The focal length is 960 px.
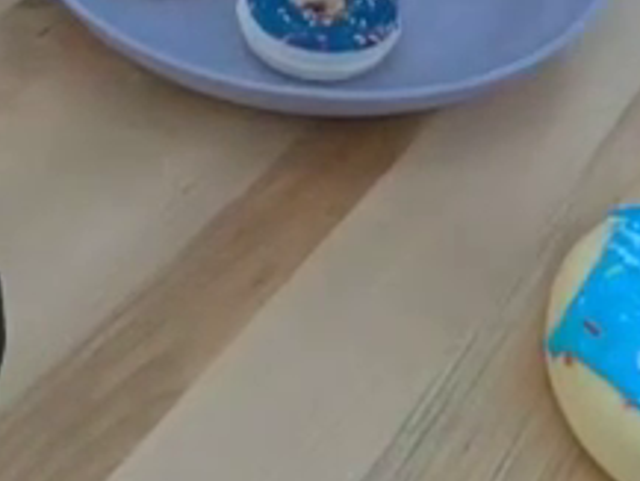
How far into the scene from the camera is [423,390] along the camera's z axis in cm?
22.7

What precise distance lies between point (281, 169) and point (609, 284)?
0.09 metres

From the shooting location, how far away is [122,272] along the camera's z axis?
236mm

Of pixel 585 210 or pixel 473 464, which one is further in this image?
pixel 585 210

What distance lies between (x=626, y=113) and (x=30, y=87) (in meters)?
0.18

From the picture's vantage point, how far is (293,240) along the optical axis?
24.8 centimetres

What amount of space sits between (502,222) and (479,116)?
39mm

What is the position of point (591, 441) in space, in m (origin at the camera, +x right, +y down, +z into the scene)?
(0.057, 0.042, 0.212)

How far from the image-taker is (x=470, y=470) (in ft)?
0.71

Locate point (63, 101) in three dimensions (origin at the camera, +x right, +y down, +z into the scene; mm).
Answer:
(-74, -40, 267)

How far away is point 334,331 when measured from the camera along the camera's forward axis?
233 millimetres

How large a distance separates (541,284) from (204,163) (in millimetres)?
94

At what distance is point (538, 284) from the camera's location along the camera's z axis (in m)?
0.25

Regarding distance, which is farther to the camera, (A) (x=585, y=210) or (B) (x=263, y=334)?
(A) (x=585, y=210)

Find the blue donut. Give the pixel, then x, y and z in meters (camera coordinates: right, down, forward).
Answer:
[629,317], at (0.066, 0.016, 0.211)

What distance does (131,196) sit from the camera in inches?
9.85

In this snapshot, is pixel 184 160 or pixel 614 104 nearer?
pixel 184 160

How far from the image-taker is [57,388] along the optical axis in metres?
0.22
